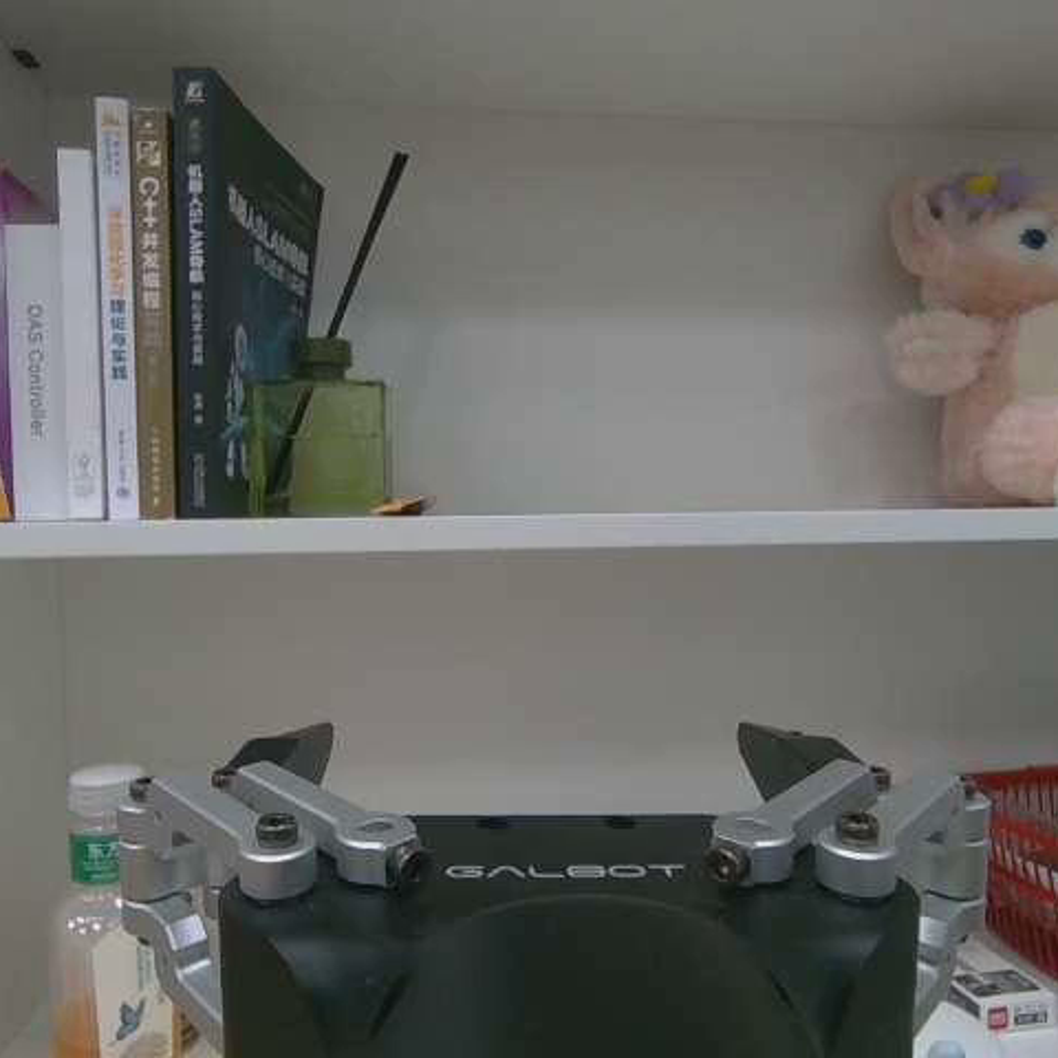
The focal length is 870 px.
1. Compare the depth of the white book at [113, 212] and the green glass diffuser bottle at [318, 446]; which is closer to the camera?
white book
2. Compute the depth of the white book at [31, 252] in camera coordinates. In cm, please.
48.9
